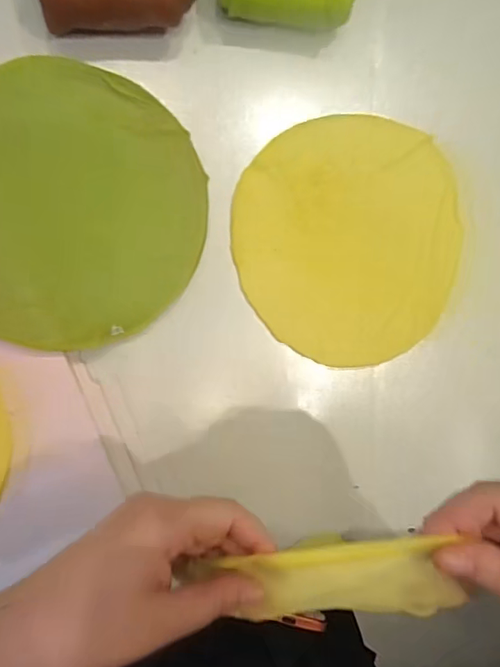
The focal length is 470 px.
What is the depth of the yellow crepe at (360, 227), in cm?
38.8
